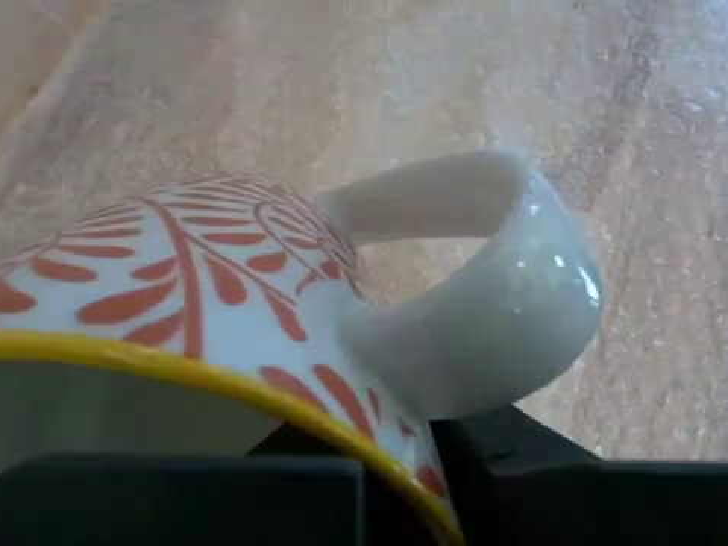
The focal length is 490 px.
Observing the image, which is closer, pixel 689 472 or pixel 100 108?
pixel 689 472

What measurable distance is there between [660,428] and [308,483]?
20.1 centimetres

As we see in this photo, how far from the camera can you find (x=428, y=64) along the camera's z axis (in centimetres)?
20.1

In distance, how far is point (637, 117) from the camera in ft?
0.724

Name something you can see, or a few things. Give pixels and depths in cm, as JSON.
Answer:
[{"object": "white handle", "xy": [513, 260], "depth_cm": 7.4}, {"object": "mug", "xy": [193, 260], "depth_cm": 7.4}]

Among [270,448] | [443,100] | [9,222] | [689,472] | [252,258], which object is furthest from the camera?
[443,100]

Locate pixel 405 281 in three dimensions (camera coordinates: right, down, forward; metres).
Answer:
(0.015, 0.003, 0.179)

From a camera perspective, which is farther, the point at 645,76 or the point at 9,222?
the point at 645,76

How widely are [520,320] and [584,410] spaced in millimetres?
137

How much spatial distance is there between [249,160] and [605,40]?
0.556ft

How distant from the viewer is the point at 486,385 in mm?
74

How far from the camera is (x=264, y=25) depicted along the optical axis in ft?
0.616

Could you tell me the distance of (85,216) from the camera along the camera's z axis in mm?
158

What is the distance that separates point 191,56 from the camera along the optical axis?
17.8cm

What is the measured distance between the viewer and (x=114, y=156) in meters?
0.165

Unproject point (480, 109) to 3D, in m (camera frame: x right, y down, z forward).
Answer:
(0.047, -0.066, 0.203)

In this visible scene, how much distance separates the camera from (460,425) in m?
0.068

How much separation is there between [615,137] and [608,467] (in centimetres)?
21.4
